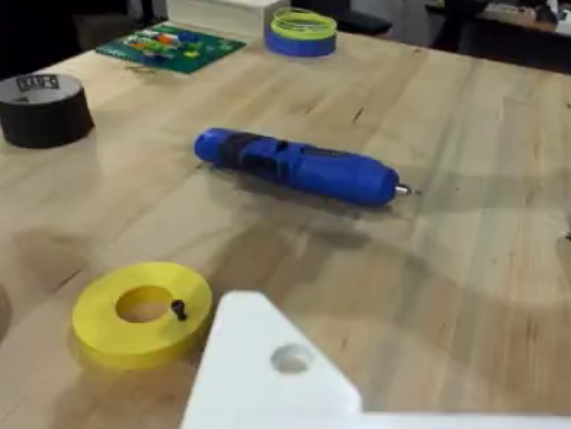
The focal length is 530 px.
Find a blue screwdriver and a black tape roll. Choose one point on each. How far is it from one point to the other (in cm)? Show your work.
Blue screwdriver: pixel (298, 167), depth ≈ 49.6 cm
Black tape roll: pixel (41, 108), depth ≈ 52.2 cm
Offset in the image plane ≈ 26.4 cm
Depth offset = 52.2 - 49.6 = 2.6 cm
Straight-line distance = √(offset in the image plane² + depth offset²) = √(26.4² + 2.6²) = 26.5 cm
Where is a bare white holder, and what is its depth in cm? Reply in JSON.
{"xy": [269, 386], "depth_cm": 12.4}
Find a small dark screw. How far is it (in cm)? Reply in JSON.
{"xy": [176, 309], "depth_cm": 34.7}
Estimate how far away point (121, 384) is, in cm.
32.5
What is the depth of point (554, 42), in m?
1.932
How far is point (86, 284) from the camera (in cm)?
39.2
